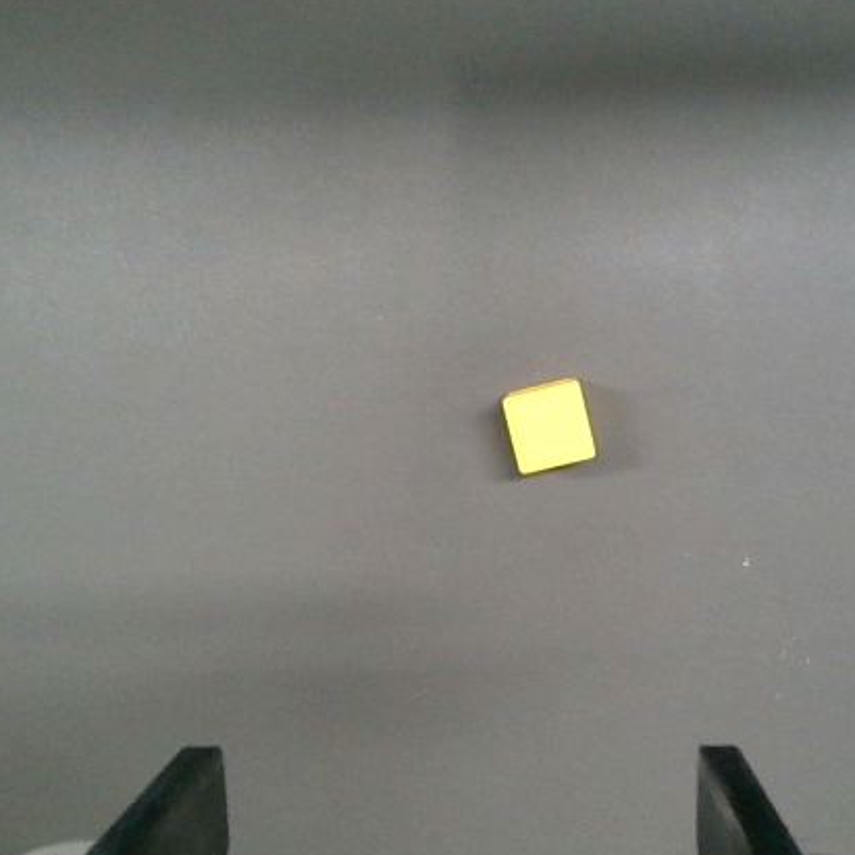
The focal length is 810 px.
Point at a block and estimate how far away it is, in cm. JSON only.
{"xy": [546, 415], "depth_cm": 50.8}
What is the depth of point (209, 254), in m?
0.556
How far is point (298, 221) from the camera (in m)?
0.549
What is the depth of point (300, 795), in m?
0.621
